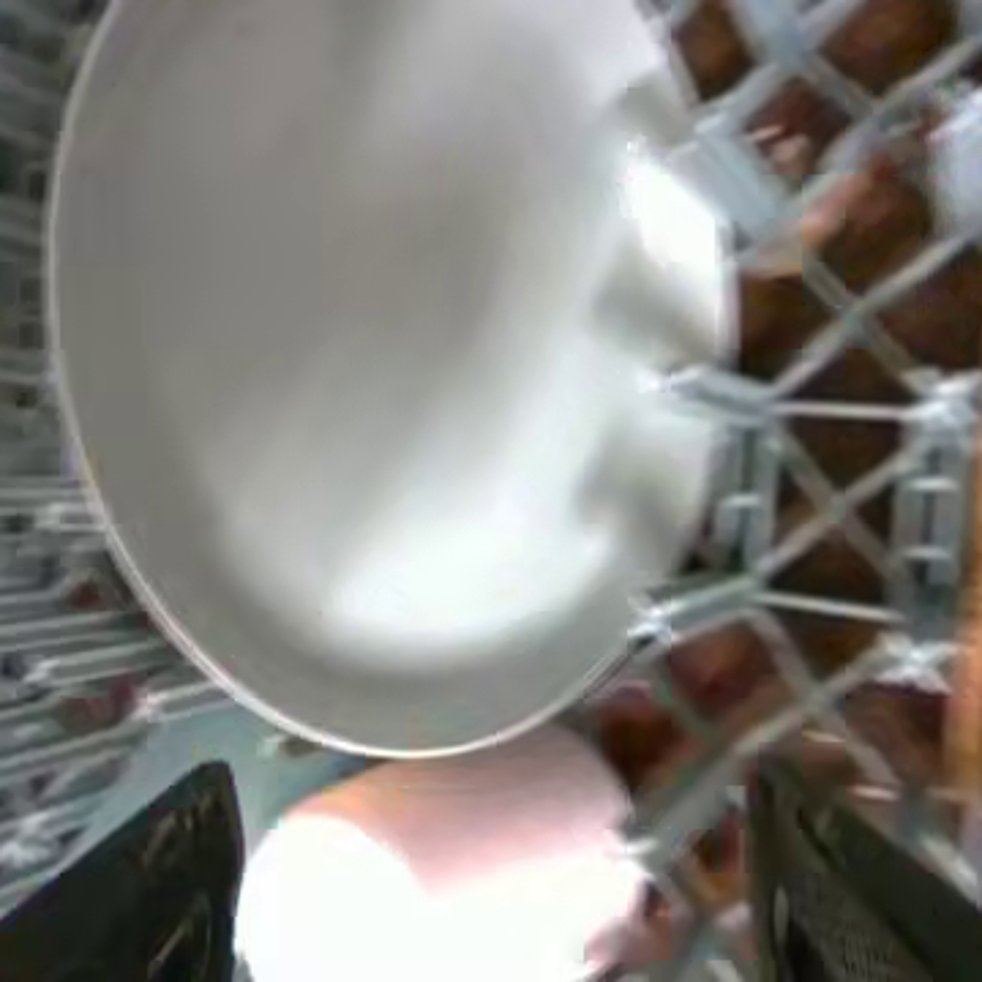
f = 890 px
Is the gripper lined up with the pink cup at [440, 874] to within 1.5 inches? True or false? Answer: False
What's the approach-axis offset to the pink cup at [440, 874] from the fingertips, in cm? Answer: 6.6 centimeters or so.
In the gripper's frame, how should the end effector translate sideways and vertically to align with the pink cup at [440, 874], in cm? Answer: Shift 1.2 centimeters left and 8.8 centimeters down.
